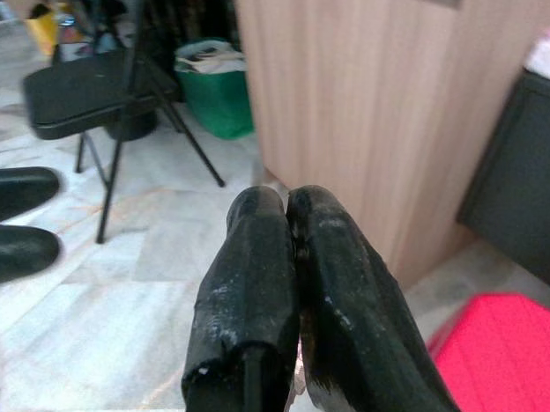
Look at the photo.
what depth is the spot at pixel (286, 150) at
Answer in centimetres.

Estimated at 89.2 centimetres.

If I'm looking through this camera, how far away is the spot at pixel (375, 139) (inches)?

23.5 inches, roughly.

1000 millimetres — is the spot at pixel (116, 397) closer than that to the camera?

Yes

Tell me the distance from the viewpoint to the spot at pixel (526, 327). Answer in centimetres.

Close to 38.8 centimetres.

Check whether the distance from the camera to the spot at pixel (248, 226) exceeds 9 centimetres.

No

